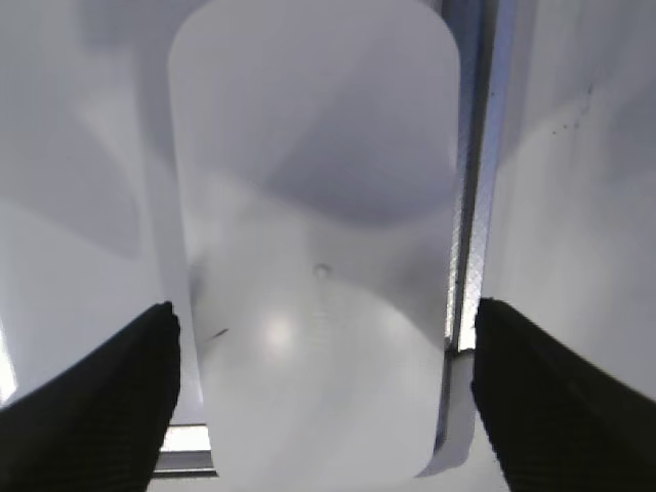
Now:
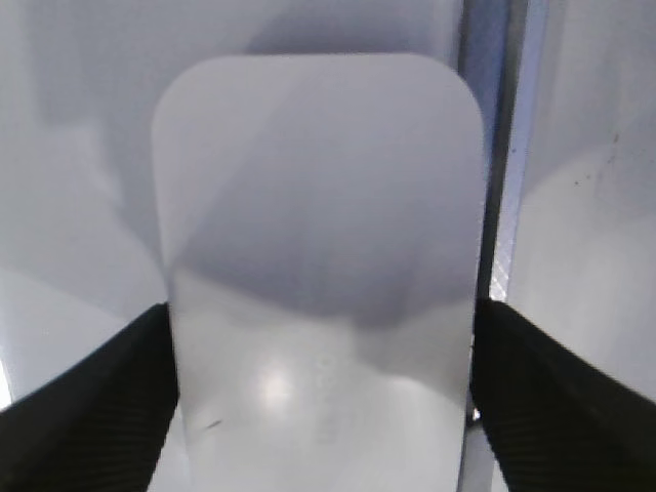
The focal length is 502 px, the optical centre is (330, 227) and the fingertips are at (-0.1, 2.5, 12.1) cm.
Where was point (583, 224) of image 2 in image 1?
[561, 176]
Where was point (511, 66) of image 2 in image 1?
[490, 15]
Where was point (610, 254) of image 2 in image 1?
[587, 206]
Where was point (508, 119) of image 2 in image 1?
[487, 64]
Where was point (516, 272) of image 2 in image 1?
[494, 231]
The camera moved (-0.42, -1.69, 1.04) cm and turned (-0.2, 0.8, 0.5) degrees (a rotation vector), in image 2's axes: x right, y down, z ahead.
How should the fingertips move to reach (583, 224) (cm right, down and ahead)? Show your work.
Match in image 1: (561, 176)
Lens distortion: small
With the camera's turn undone = (561, 176) rotated by (0.2, -0.8, -0.5) degrees = (552, 173)
Shift in y = 173 − 224 = -51 px
Pixels from centre = 173 − 227 = -54 px
Depth = (focal length × move down − pixels from centre × move ahead) / shift = (502 × (-1.69) − (-54) × 1.04) / (-51) = (-848.38 − (-56.16)) / (-51) = -792.22 / (-51) = 15.5 cm
Right of the camera = (x − centre x) × depth / focal length = (583 − 330) × 15.5 / 502 = 7.8 cm
Down from the camera = (y − centre y) × depth / focal length = (224 − 227) × 15.5 / 502 = -0.1 cm
Offset = (right, down, depth) − fingertips = (7.8, -0.1, 15.5) − (-0.1, 2.5, 12.1) = (7.9, -2.6, 3.4) cm
If I closed now, would that point be between the fingertips? no
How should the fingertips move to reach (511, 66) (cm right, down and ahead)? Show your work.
Match in image 1: (490, 15)
Lens distortion: small
With the camera's turn undone = (490, 15) rotated by (0.2, -0.8, -0.5) degrees = (481, 12)
Shift in y = 12 − 66 = -54 px
Pixels from centre = 12 − 227 = -215 px
Depth = (focal length × move down − pixels from centre × move ahead) / shift = (502 × (-1.69) − (-215) × 1.04) / (-54) = (-848.38 − (-223.6)) / (-54) = -624.78 / (-54) = 11.6 cm
Right of the camera = (x − centre x) × depth / focal length = (511 − 330) × 11.6 / 502 = 4.2 cm
Down from the camera = (y − centre y) × depth / focal length = (66 − 227) × 11.6 / 502 = -3.7 cm
Offset = (right, down, depth) − fingertips = (4.2, -3.7, 11.6) − (-0.1, 2.5, 12.1) = (4.3, -6.2, -0.5) cm
If I closed now, would that point be between the fingertips? no
